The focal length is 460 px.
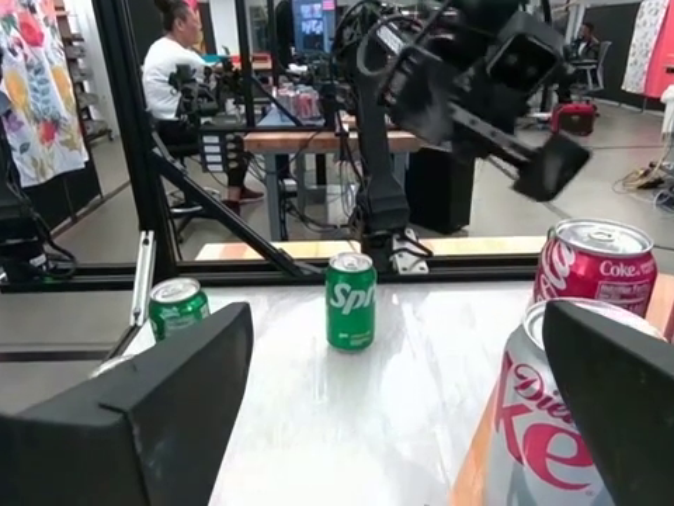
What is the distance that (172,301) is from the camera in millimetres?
526

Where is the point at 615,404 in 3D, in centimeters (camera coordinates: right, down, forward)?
(5.0, 2.7, 7.8)

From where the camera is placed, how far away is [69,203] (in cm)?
370.5

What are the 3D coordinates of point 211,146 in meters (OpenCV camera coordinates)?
(-0.672, -0.569, 2.471)

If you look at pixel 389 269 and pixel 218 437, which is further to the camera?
pixel 389 269

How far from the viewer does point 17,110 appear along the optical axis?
137.04 inches

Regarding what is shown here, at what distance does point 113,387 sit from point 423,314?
675 mm

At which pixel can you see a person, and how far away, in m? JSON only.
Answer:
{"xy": [174, 63], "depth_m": 2.579}

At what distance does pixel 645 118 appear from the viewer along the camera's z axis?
231.04 inches

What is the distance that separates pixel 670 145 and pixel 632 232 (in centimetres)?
555.8

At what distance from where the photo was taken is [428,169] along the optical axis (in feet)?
9.582

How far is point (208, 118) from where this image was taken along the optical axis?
2.551 meters

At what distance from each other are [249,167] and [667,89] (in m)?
4.993

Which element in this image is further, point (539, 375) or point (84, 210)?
point (84, 210)

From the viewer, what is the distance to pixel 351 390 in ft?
1.861

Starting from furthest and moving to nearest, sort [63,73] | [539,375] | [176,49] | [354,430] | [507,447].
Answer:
[63,73] → [176,49] → [354,430] → [507,447] → [539,375]

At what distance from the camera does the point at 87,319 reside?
2.695m

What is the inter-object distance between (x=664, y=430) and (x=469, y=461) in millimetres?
230
